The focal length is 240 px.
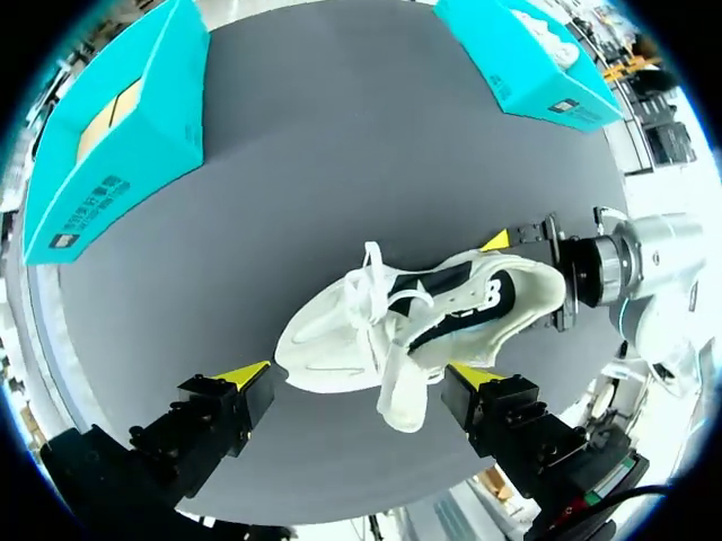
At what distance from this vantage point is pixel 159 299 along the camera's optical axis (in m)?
0.223

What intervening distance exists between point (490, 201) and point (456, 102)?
152 mm

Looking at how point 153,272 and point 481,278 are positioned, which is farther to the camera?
point 153,272

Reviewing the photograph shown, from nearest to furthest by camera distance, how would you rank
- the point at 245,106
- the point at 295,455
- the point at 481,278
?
the point at 481,278 < the point at 245,106 < the point at 295,455

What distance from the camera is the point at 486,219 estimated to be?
0.269 m

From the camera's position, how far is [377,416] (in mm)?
274

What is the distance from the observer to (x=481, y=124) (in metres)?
0.256

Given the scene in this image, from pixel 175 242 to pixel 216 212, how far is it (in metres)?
0.067

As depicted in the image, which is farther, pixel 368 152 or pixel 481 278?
pixel 368 152

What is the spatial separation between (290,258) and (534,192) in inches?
14.16

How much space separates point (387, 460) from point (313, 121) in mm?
476

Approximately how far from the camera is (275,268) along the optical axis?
0.793 ft

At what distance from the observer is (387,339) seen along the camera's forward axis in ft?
0.603

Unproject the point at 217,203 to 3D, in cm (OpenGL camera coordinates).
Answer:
(-16.0, 8.2, -22.5)

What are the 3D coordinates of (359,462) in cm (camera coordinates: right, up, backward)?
(0.0, -28.1, -28.0)

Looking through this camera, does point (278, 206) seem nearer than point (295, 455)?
Yes

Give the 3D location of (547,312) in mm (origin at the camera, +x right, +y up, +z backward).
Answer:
(186, -36, -180)

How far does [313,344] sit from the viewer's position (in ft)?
0.641

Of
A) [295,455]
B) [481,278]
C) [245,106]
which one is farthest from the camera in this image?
[295,455]

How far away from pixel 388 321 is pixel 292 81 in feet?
1.004

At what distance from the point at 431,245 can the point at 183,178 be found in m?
0.312

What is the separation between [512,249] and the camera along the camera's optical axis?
0.784 ft

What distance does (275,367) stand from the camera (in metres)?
0.251
